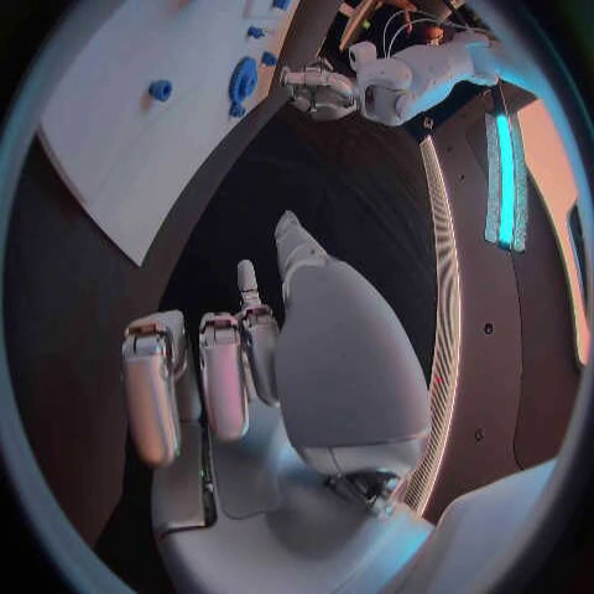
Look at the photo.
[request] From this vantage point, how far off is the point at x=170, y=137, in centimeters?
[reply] 11.9
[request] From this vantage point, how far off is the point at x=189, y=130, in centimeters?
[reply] 14.3
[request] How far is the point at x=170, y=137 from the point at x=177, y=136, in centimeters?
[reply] 1.3
